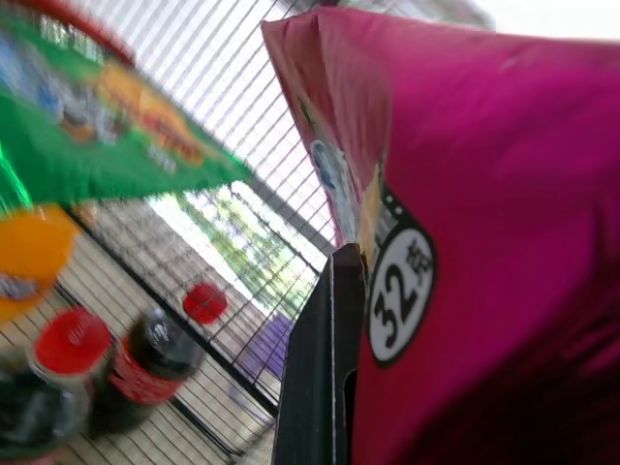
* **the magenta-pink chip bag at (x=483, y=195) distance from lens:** 5 cm
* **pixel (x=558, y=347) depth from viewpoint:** 4 cm
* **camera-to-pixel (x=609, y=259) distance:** 4 cm
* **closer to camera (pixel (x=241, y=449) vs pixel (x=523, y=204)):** Pixel (x=523, y=204)
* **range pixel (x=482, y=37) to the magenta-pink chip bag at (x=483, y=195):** 3 cm
